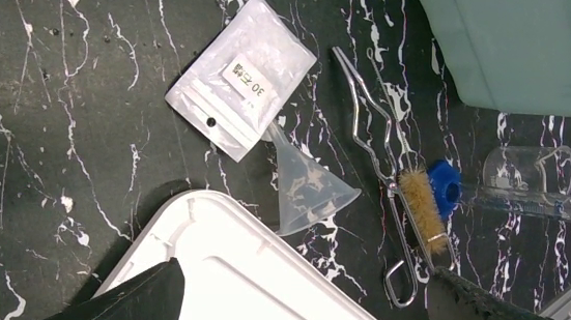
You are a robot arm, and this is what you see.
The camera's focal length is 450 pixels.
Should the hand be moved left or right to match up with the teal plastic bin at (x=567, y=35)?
Easy: right.
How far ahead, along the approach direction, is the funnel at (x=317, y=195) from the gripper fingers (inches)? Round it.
About 6 inches.
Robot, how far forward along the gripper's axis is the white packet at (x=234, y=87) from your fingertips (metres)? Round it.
Still 0.15 metres.
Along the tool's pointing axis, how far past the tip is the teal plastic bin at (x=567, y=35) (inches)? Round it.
8 inches more.
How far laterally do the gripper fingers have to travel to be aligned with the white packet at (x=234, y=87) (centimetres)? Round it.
4 centimetres left.
